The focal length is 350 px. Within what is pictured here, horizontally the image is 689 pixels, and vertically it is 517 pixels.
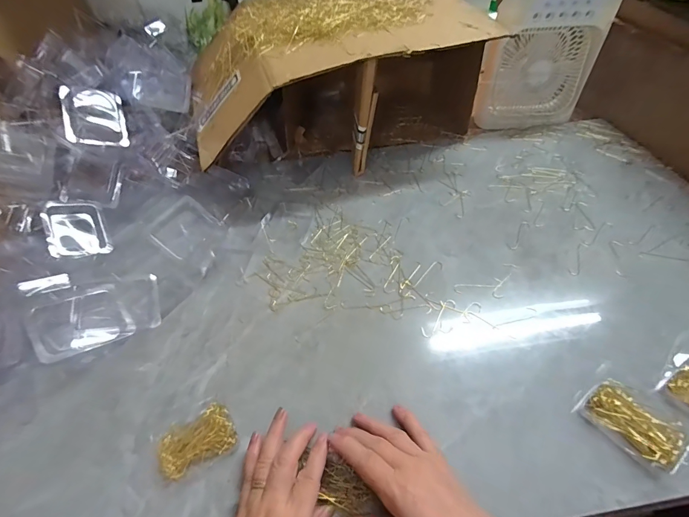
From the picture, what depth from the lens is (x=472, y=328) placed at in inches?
16.27

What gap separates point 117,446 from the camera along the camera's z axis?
354 millimetres

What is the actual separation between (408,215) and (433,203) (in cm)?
5.3

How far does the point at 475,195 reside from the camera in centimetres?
57.6

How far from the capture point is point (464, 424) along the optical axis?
0.35 meters

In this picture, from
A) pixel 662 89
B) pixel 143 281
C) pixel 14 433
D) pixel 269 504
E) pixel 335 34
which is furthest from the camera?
pixel 662 89

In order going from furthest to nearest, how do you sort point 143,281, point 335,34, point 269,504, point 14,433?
point 335,34
point 143,281
point 14,433
point 269,504

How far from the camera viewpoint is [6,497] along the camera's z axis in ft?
1.09

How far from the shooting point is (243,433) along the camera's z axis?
0.35 metres

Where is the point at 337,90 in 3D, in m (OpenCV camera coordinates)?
(-0.016, -0.395, 0.813)

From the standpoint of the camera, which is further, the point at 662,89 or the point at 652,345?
the point at 662,89

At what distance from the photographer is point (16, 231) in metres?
0.47

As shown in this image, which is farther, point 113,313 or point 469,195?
point 469,195

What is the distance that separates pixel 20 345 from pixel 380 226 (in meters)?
0.49

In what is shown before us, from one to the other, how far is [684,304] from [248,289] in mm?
549

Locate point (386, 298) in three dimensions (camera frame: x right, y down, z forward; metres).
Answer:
(0.055, 0.052, 0.450)

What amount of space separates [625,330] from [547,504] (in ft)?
0.73

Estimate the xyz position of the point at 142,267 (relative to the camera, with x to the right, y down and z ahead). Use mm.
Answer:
(-293, 14, 502)

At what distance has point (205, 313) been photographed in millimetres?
455

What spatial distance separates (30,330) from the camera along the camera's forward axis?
0.42m

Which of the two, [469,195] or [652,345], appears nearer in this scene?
[652,345]

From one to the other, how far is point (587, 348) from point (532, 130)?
48.8 centimetres

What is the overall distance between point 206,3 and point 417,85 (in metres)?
0.47
